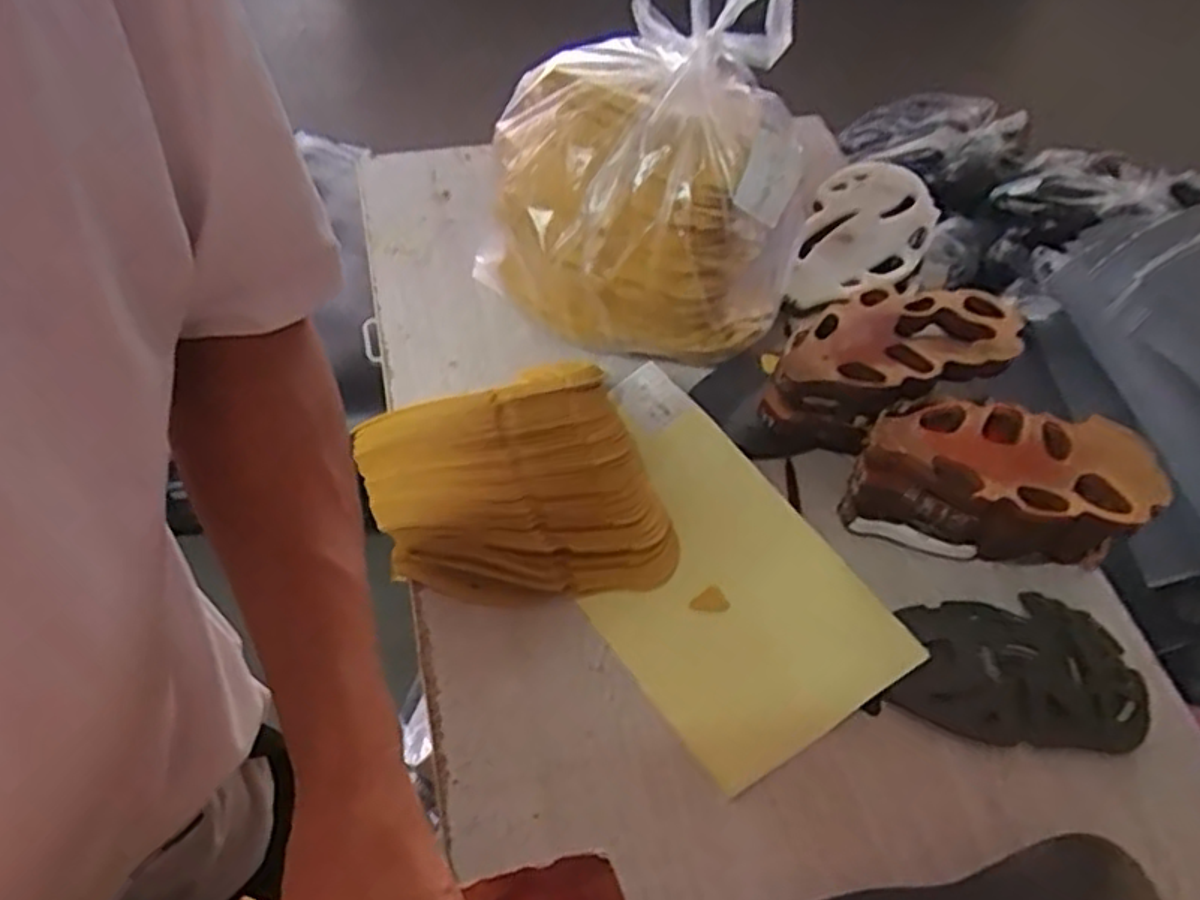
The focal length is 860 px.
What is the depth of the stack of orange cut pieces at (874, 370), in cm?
76.9
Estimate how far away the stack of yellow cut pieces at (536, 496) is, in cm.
72.4
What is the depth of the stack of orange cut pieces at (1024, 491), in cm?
70.8
